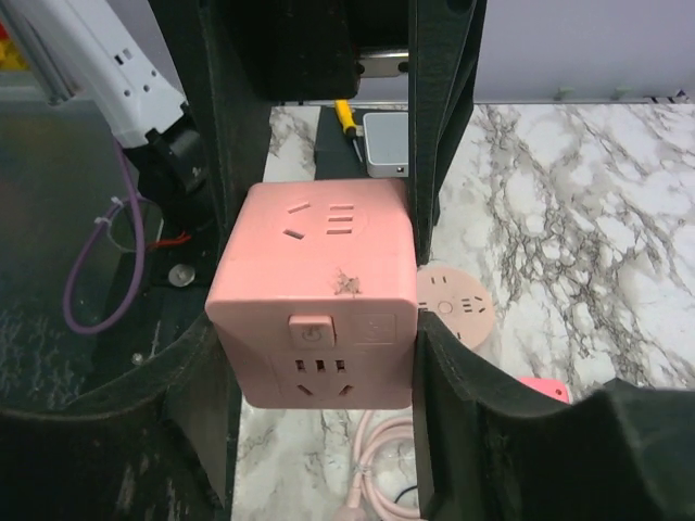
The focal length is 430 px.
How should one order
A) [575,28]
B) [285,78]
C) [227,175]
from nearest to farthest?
1. [227,175]
2. [285,78]
3. [575,28]

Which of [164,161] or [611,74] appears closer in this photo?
[164,161]

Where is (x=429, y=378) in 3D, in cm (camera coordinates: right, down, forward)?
(1.6, 2.3, 8.6)

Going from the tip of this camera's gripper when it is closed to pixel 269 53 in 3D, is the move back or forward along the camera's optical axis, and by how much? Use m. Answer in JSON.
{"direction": "forward", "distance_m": 0.019}

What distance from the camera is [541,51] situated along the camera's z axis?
0.678 meters

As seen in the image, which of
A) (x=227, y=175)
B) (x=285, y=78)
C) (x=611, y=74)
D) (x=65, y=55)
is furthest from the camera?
(x=611, y=74)

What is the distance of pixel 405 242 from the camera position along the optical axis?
12.7 cm

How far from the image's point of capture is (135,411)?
67 millimetres

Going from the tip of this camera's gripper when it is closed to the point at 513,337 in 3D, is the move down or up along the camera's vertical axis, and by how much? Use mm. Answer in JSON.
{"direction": "down", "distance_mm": 59}

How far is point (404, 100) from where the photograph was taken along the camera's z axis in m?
0.728

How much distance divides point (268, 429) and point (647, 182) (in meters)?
0.675

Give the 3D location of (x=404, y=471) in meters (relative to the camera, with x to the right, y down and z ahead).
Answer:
(0.009, 0.035, 0.070)

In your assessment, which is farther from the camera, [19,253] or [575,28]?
[575,28]

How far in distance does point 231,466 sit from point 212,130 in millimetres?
110

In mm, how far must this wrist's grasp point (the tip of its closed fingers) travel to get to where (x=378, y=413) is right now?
283

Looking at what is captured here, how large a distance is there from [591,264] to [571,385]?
16.4cm

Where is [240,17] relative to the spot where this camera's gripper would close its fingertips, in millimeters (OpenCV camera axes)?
(-34, -109, 4)

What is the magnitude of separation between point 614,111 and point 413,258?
28.84 inches

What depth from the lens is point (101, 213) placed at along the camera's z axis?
538 mm

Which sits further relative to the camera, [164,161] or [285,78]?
[164,161]

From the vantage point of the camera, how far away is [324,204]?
5.60 inches

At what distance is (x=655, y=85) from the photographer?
0.737m

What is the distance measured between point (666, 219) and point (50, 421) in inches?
26.84

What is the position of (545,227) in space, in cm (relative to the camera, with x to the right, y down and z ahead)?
(24.8, -4.6, 54.1)

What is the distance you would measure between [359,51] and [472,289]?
32.8 centimetres

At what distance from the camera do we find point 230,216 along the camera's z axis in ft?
0.488

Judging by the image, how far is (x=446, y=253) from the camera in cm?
51.4
